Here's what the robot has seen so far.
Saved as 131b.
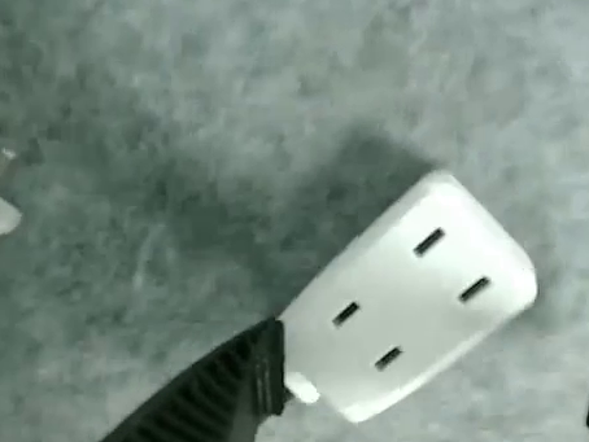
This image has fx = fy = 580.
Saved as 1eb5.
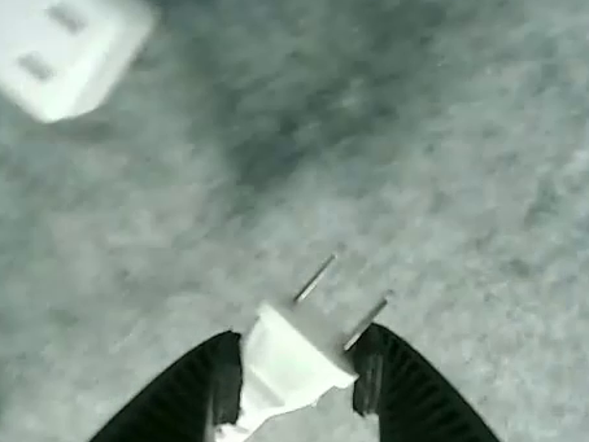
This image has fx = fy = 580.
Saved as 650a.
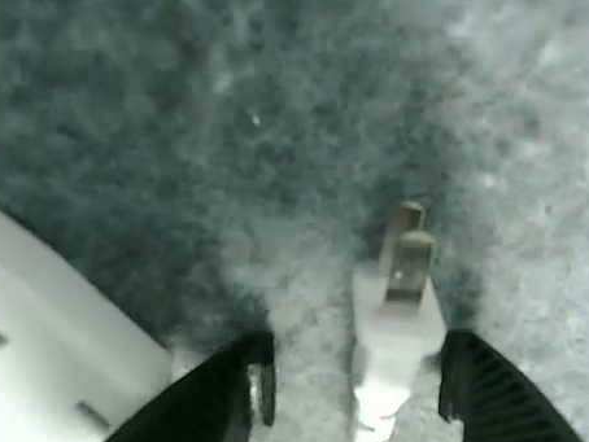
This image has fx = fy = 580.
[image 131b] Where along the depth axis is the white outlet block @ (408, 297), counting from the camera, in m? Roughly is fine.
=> Estimated at 0.11 m.
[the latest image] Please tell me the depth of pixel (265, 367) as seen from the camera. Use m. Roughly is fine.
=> About 0.11 m from the camera.
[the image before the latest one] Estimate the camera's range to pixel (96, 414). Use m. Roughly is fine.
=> Estimated at 0.19 m.
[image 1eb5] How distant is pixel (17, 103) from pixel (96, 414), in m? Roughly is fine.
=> They're about 0.10 m apart.
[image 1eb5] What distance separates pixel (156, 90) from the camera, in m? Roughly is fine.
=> I'd say 0.14 m.
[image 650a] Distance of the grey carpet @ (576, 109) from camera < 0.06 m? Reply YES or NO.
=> NO.
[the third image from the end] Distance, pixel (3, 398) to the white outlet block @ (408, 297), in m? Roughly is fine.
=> Best guess: 0.10 m.
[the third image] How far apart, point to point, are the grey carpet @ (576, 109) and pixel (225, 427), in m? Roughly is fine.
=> Best guess: 0.08 m.
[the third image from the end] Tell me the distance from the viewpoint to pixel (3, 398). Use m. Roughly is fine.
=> I'd say 0.14 m.
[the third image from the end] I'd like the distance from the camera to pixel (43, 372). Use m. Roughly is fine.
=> It's 0.14 m away.
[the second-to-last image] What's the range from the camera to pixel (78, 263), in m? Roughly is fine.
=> Its depth is about 0.16 m.
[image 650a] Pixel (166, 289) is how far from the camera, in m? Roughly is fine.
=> Its depth is about 0.11 m.
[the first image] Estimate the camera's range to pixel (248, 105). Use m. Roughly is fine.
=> About 0.13 m from the camera.
